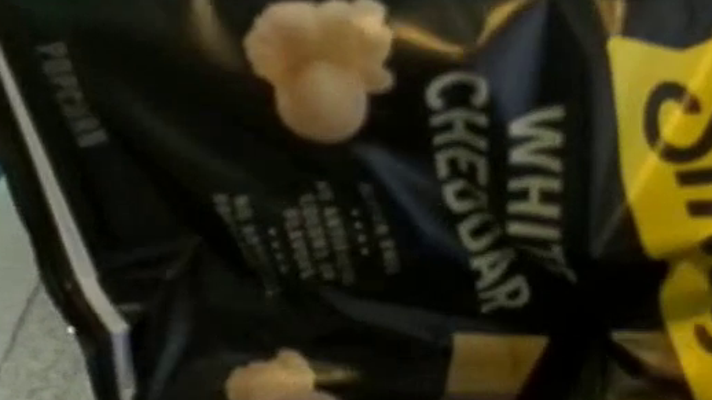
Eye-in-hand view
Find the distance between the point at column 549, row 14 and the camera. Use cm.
12.1 cm

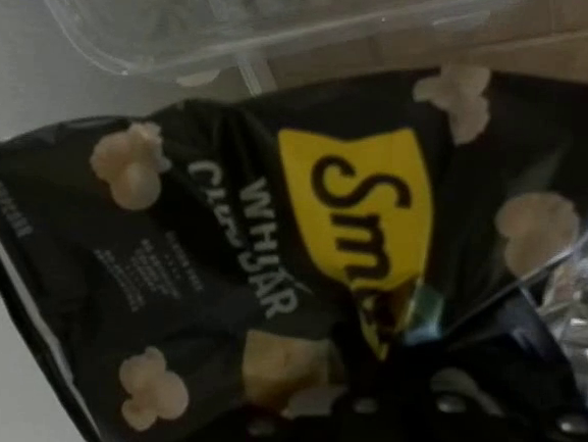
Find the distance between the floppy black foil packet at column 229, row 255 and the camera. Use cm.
14.8 cm

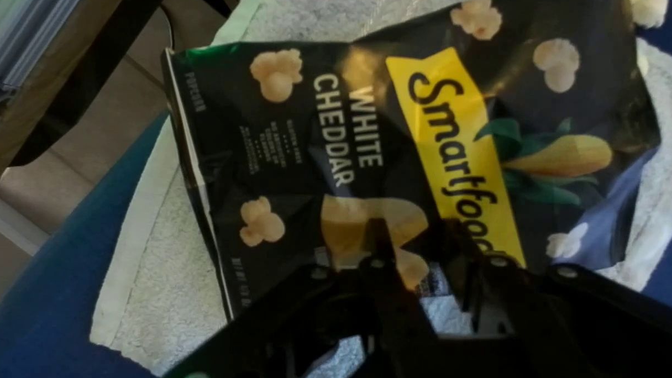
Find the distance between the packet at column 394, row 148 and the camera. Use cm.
14.3 cm

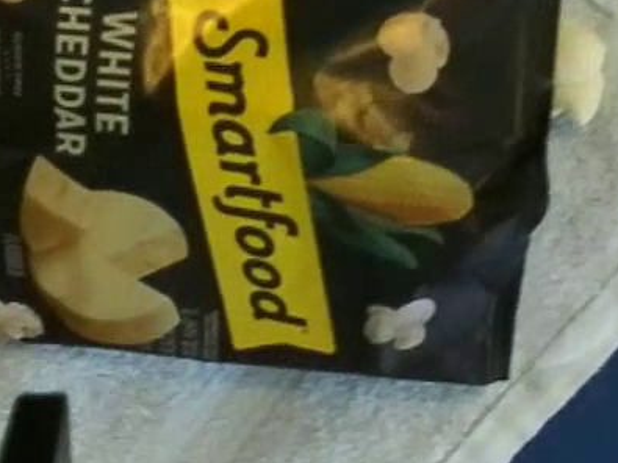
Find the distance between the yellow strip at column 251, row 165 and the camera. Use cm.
29.1 cm

